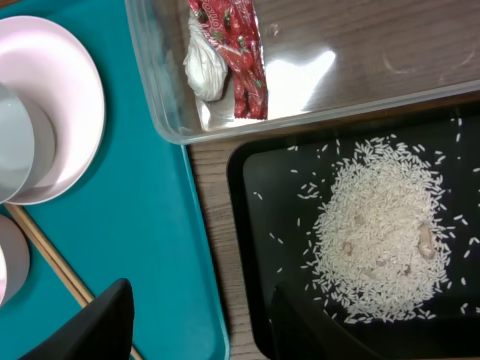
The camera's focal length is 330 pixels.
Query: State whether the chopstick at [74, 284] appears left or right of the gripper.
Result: left
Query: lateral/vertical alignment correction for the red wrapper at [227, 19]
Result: Jog 0.8 in right and 3.1 in up.
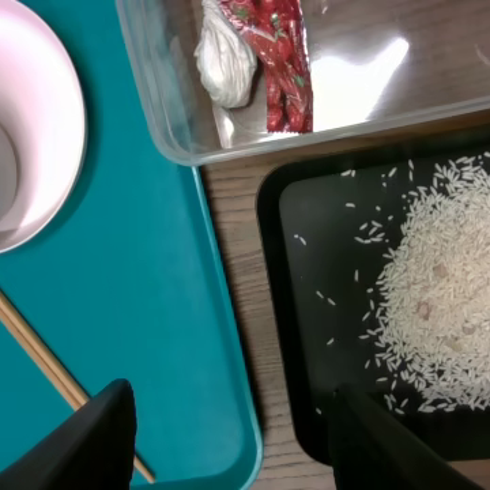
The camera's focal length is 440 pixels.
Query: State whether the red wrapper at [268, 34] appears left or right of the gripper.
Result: right
